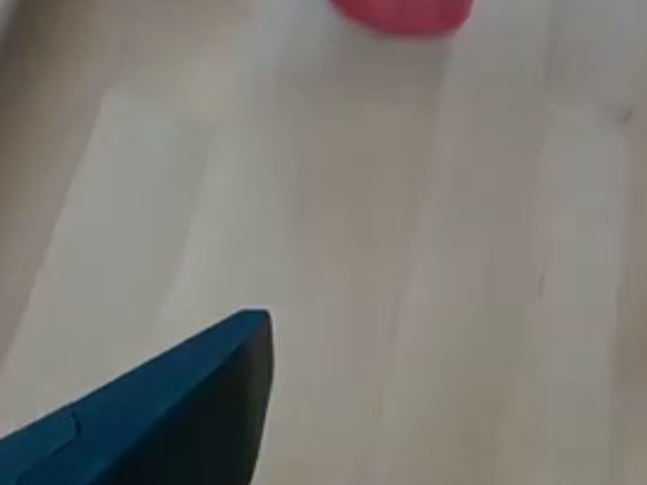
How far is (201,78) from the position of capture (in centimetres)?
34.6

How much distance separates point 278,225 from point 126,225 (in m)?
0.060

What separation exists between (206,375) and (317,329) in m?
0.232

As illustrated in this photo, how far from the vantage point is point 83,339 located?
0.309 meters

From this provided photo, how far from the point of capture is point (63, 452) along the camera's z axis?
0.070 meters

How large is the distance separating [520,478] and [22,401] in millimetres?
188

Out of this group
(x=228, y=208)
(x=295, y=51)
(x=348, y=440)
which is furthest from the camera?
(x=295, y=51)

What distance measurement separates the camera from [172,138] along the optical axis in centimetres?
33.7

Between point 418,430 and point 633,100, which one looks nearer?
point 418,430

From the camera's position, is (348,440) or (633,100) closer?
(348,440)

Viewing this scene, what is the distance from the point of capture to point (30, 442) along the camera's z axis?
0.238 ft

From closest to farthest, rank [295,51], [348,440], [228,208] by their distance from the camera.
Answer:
[348,440], [228,208], [295,51]

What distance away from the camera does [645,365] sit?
323 mm

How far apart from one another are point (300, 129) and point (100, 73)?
0.087 m

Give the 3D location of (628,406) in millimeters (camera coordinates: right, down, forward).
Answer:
(128, 69, 317)

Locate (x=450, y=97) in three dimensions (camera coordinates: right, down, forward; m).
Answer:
(0.059, -0.067, 0.354)

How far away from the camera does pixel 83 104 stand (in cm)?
33.8

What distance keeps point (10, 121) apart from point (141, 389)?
27.9cm

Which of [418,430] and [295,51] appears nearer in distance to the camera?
[418,430]

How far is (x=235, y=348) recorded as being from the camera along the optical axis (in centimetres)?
9.4

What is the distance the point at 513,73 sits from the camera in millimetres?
362

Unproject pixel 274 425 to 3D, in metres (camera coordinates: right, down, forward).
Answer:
(-0.017, 0.069, 0.304)

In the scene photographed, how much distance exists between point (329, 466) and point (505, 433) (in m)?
0.071
